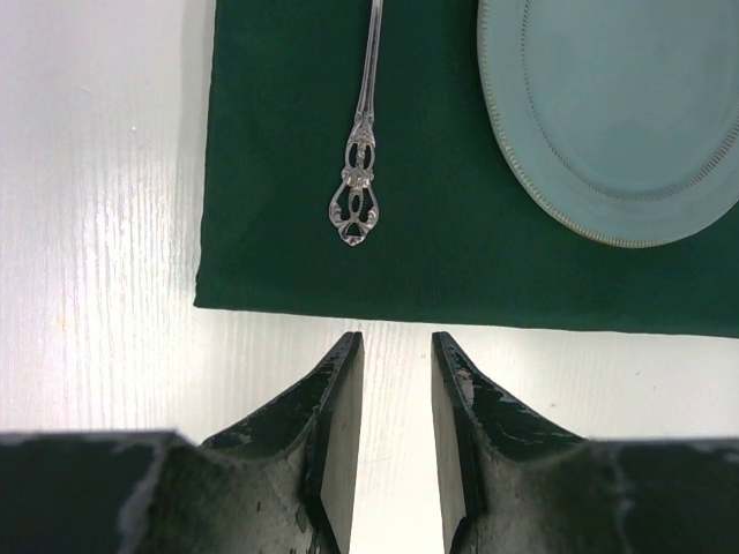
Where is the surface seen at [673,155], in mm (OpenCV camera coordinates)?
(187, -75, 292)

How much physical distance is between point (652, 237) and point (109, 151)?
0.970 ft

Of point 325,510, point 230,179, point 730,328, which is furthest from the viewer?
point 730,328

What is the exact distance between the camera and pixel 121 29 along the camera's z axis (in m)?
0.221

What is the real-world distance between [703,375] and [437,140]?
273 mm

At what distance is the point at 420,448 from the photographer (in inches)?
11.82

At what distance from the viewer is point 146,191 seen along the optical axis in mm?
235

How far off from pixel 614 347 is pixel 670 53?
18.5 centimetres

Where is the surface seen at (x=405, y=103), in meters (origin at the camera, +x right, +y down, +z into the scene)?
(0.019, -0.088, 0.251)

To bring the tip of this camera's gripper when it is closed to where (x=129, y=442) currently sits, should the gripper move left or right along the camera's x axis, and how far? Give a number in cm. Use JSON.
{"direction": "left", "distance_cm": 2.4}

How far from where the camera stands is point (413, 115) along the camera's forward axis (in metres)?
0.254

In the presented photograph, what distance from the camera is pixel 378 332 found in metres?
0.279

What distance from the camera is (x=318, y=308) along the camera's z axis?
0.847ft

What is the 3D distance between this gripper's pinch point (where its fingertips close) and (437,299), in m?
0.131

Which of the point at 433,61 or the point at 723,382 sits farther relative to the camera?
the point at 723,382

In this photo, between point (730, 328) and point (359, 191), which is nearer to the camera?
point (359, 191)

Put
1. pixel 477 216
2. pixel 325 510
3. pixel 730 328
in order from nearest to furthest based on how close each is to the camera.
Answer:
pixel 325 510 → pixel 477 216 → pixel 730 328

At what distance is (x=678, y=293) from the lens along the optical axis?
12.60 inches

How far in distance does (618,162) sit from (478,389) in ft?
0.797

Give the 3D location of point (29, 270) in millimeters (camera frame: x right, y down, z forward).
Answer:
(-150, -3, 230)

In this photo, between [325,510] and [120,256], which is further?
[120,256]

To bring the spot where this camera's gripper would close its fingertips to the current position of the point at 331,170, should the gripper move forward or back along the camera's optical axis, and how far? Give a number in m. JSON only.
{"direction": "forward", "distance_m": 0.099}

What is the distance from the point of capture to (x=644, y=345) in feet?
1.086

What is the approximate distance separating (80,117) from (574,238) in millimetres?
261

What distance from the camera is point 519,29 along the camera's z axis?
0.247 m

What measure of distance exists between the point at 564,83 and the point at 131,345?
26.2cm

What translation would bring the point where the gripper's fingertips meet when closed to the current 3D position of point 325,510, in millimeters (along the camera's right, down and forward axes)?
(-15, 16, -73)
